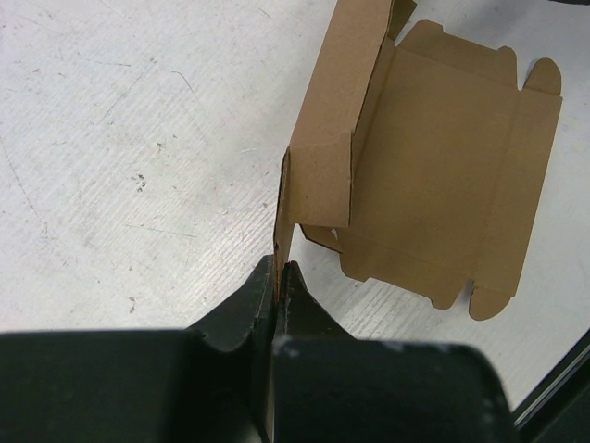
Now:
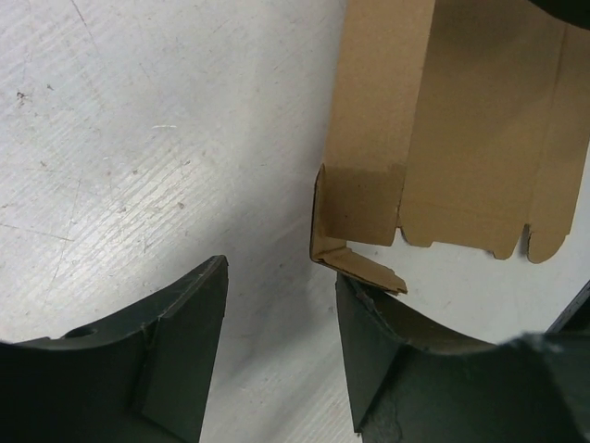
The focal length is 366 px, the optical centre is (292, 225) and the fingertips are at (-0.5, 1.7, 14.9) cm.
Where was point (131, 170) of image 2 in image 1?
[228, 183]
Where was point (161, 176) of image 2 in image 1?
[249, 186]
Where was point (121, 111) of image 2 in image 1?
[219, 144]
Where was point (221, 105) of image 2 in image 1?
[286, 128]
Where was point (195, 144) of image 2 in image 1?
[271, 159]
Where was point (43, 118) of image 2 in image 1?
[172, 157]
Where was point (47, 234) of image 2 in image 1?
[180, 233]
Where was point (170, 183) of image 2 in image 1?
[256, 189]
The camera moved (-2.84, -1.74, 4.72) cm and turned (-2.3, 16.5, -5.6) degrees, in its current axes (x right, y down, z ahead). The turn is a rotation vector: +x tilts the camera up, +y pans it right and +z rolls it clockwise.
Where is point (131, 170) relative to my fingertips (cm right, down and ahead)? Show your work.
Match in image 1: (228, 183)
Lens distortion: small
Corrected for the turn = (228, 183) rotated by (2.3, -16.5, 5.6) degrees = (115, 151)
Parallax in y = 151 - 170 = -19 px
Pixels from centre = 151 - 225 = -74 px
Depth = (focal length · move down - pixels from centre · move ahead) / parallax = (366 · (-1.74) - (-74) · 4.72) / (-19) = (-636.84 - (-349.28)) / (-19) = -287.56 / (-19) = 15.1 cm
Right of the camera = (x - centre x) · depth / focal length = (131 - 292) · 15.1 / 366 = -6.6 cm
Down from the camera = (y - centre y) · depth / focal length = (170 - 225) · 15.1 / 366 = -2.3 cm
From the fingertips = (right, down, depth) - fingertips = (-6.6, -2.3, 15.1) - (-0.5, 1.7, 14.9) = (-6.1, -4.0, 0.2) cm
Between the fingers? no
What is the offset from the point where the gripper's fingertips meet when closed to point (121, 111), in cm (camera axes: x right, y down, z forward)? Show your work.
Match in image 1: (219, 144)
Lens distortion: small, but the point shifts too little to triangulate reliably
Depth by eye ≈ 16.0 cm
Right of the camera = (x - centre x) · depth / focal length = (121 - 292) · 16.0 / 366 = -7.5 cm
Down from the camera = (y - centre y) · depth / focal length = (111 - 225) · 16.0 / 366 = -5.0 cm
From the fingertips = (right, down, depth) - fingertips = (-7.5, -5.0, 16.0) - (-0.5, 1.7, 14.9) = (-7.0, -6.7, 1.1) cm
Between the fingers? no
